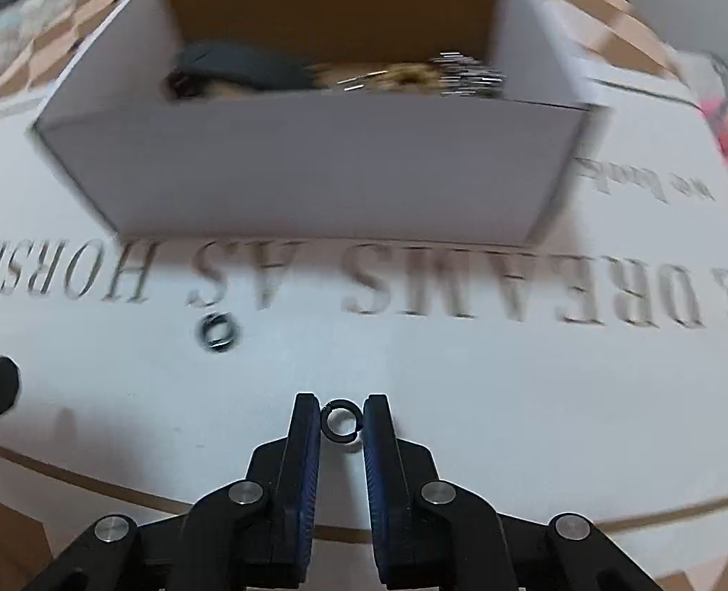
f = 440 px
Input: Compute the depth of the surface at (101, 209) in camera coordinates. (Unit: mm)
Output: 153
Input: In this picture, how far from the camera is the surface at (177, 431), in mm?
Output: 136
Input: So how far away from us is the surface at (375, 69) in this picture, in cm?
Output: 20.9
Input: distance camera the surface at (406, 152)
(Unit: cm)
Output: 12.2
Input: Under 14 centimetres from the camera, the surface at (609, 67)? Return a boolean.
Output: false
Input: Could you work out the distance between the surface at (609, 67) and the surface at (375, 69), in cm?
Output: 15.2
